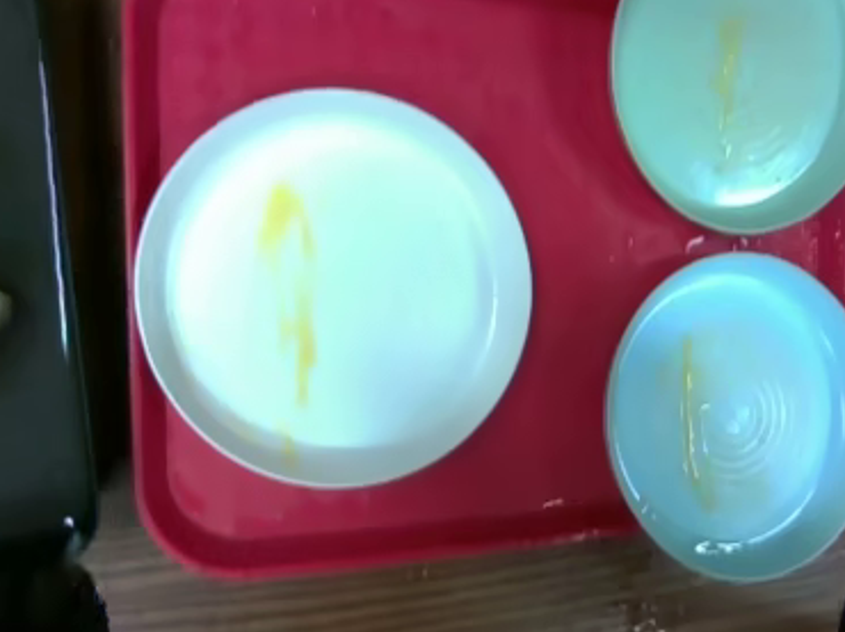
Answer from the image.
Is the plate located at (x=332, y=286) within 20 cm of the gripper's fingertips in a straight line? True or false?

false

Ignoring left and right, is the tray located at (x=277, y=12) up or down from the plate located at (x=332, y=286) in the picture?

up

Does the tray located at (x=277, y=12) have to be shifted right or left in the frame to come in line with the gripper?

right

